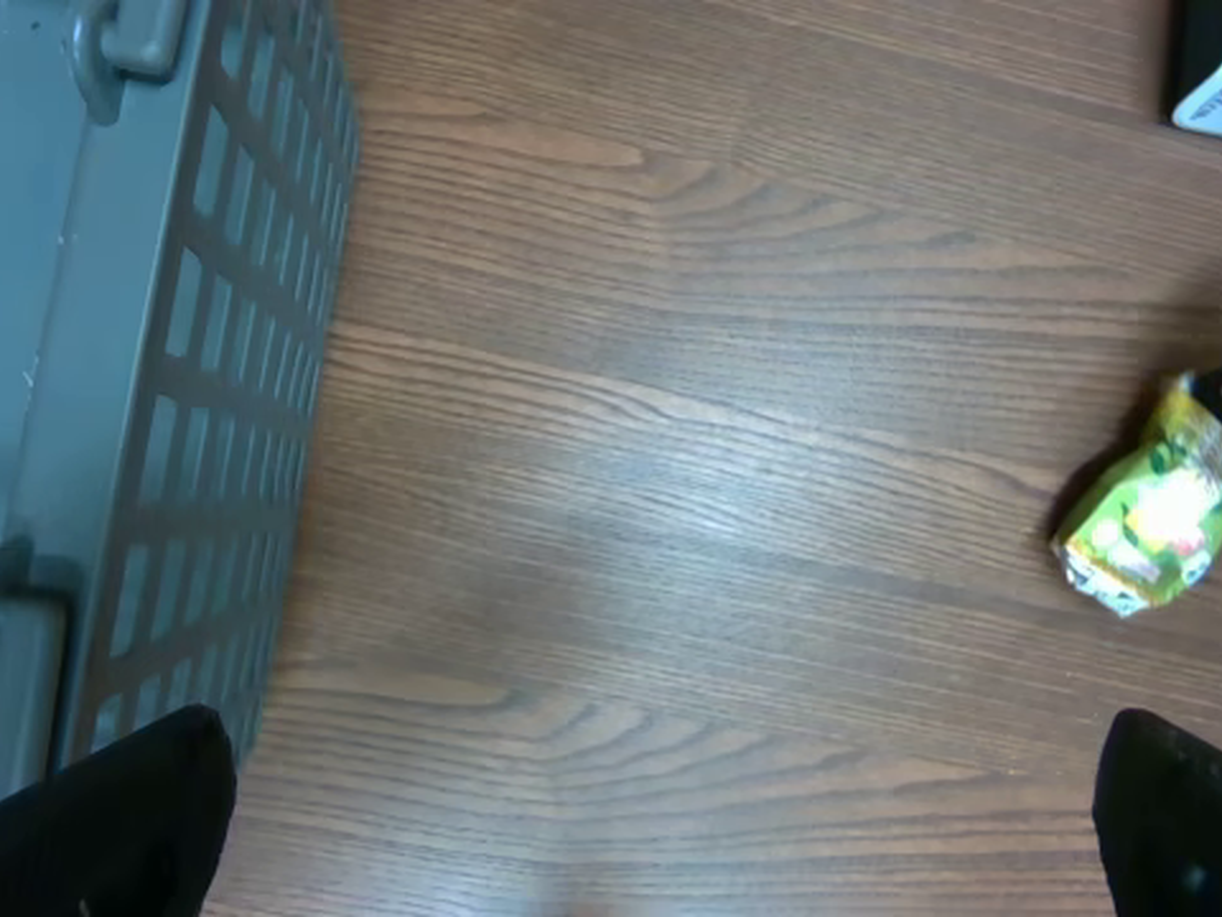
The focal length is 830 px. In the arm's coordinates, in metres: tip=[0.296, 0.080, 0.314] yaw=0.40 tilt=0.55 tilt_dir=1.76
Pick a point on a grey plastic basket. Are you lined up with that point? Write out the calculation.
Grey plastic basket: pixel (98, 161)
Going straight down, the gripper lands at: (568, 578)
Offset right in the image ≈ -0.107 m
Offset up in the image ≈ 0.102 m
Image right, in the arm's axes = (cos(yaw), sin(yaw)) = (cos(0.40), sin(0.40)) = (0.921, 0.389)
Image up, in the arm's axes = (-sin(yaw), cos(yaw)) = (-0.389, 0.921)
Move = offset right × image right + offset up × image up = -0.107 × (0.921, 0.389) + 0.102 × (-0.389, 0.921) = (-0.138, 0.052) m
New position = tip + move = (0.296, 0.080) + (-0.138, 0.052) = (0.158, 0.132) m
Length of the move = √((-0.138)² + 0.052²) = 0.147 m
Lined up (within 0.02 m)? 0.147 ≥ 0.02, so no
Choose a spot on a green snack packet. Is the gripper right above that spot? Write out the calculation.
Green snack packet: pixel (1144, 533)
Going straight down, the gripper lands at: (568, 578)
Offset right in the image ≈ 0.287 m
Offset up in the image ≈ 0.025 m
Image right, in the arm's axes = (cos(yaw), sin(yaw)) = (cos(0.40), sin(0.40)) = (0.921, 0.389)
Image up, in the arm's axes = (-sin(yaw), cos(yaw)) = (-0.389, 0.921)
Move = offset right × image right + offset up × image up = 0.287 × (0.921, 0.389) + 0.025 × (-0.389, 0.921) = (0.255, 0.135) m
New position = tip + move = (0.296, 0.080) + (0.255, 0.135) = (0.551, 0.215) m
Length of the move = √(0.255² + 0.135²) = 0.289 m
Lined up (within 0.02 m)? 0.289 ≥ 0.02, so no
